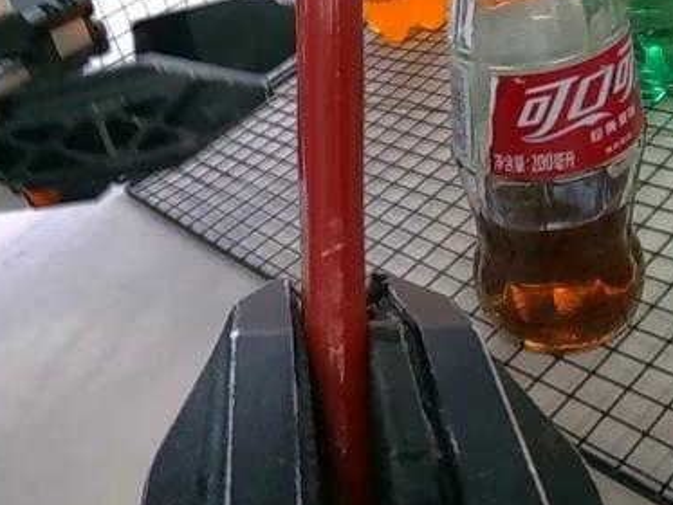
the surface at (100, 238) depth (from camera):
390 mm
the surface at (556, 338) depth (from camera):
248 mm
the surface at (347, 119) depth (from camera):
76 mm
the surface at (248, 408) depth (from camera):
66 mm
